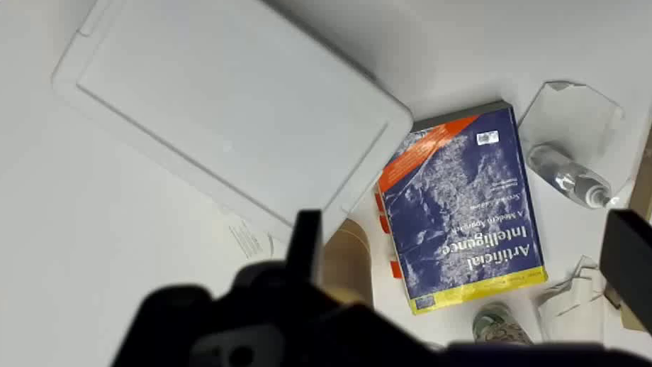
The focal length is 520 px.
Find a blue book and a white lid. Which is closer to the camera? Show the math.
Blue book: at (452, 184), depth ~ 64.3 cm
White lid: at (190, 68), depth ~ 53.1 cm
Compare the depths: 53.1 < 64.3
Answer: white lid
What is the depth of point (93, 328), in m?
0.74
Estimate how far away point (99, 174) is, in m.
0.69
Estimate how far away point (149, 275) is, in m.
0.72
